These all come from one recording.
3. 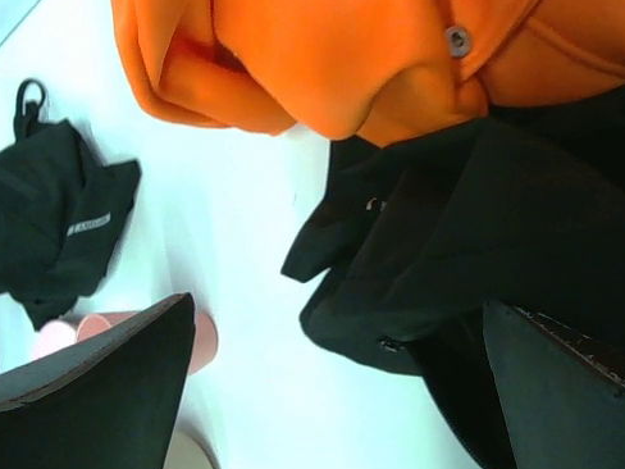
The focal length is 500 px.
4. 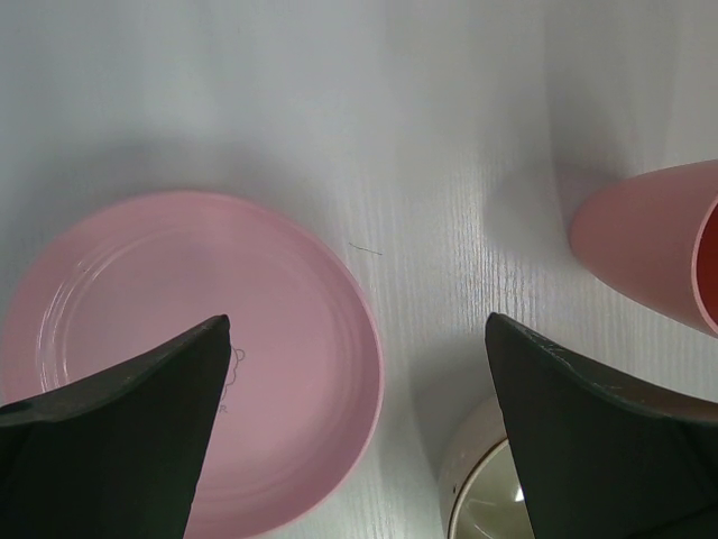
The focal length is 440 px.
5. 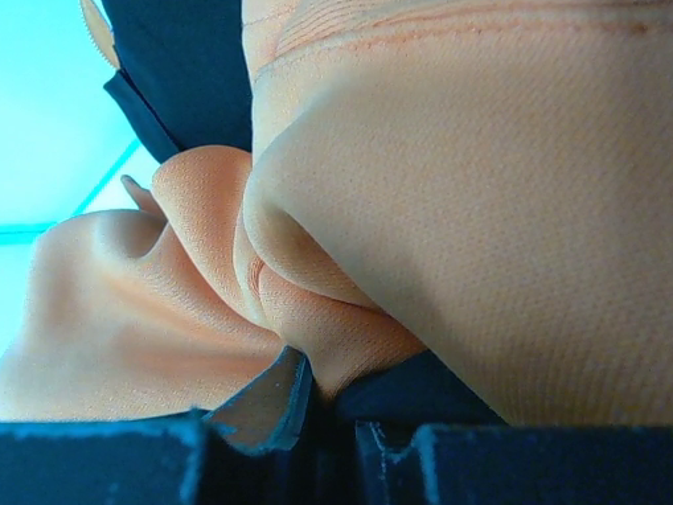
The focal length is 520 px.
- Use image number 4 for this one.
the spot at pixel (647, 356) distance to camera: 28.3 centimetres
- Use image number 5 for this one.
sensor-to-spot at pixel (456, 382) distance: 9.0 centimetres
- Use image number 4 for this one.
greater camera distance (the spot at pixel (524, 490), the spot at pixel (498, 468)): the spot at pixel (498, 468)
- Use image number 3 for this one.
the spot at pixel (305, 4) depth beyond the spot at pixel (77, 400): 12.1 centimetres
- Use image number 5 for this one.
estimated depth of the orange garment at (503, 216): 7.9 centimetres
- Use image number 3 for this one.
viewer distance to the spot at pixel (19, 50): 77.1 centimetres
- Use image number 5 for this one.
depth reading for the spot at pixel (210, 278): 15.2 centimetres
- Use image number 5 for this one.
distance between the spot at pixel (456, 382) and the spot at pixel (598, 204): 3.8 centimetres
